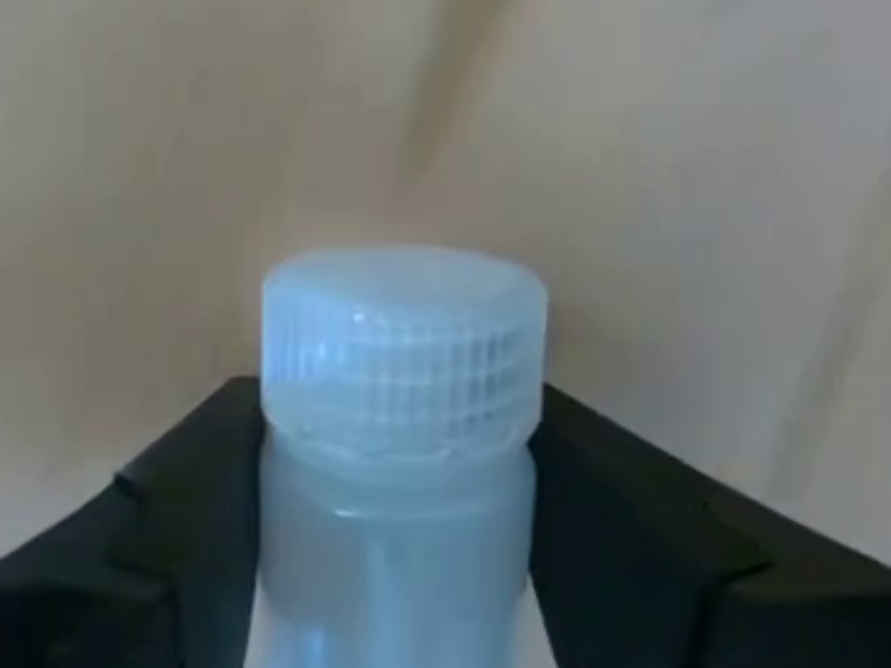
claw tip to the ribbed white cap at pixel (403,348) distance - 3.0 centimeters
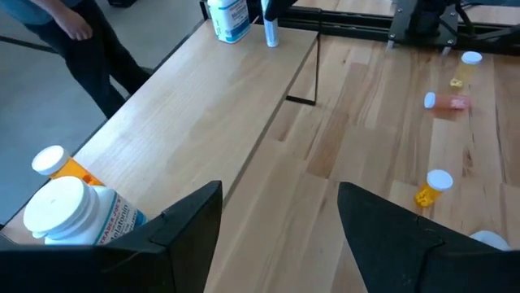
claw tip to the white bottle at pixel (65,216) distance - 14.3 centimeters
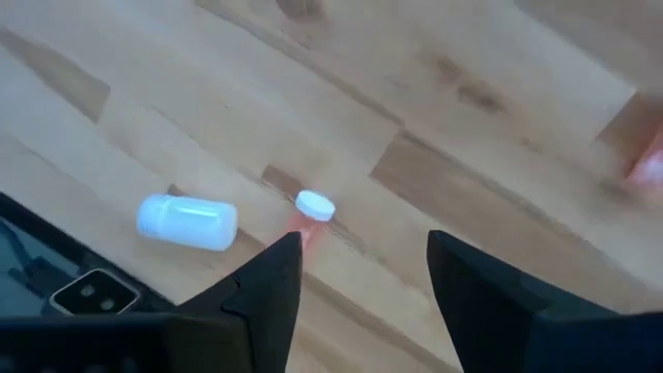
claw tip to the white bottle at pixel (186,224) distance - 16.2 centimeters
